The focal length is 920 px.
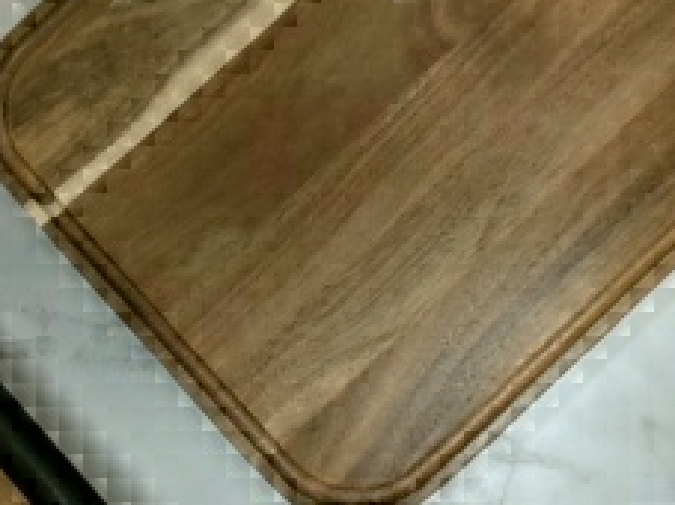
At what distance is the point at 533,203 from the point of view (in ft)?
1.449

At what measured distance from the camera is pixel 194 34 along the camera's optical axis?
462 mm

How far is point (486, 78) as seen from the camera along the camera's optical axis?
44.8 cm

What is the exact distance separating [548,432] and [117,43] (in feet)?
0.948

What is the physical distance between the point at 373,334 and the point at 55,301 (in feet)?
0.529

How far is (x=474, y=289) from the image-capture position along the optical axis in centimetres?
44.1

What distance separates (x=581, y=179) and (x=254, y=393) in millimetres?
189

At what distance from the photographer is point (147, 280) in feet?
1.494

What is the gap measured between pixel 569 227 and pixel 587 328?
0.049m

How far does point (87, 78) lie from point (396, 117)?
0.158 metres

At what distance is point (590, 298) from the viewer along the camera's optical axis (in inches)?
17.18

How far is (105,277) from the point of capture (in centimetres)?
45.8

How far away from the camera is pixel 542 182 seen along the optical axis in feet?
1.450

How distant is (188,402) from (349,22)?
206 mm

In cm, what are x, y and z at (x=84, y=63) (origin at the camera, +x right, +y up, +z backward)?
(-12.8, 9.6, -46.6)

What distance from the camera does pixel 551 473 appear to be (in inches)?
17.50

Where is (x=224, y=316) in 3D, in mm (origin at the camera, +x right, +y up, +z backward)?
(-55, -31, -451)

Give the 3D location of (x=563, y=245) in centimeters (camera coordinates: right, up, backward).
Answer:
(10.9, 0.4, -43.9)
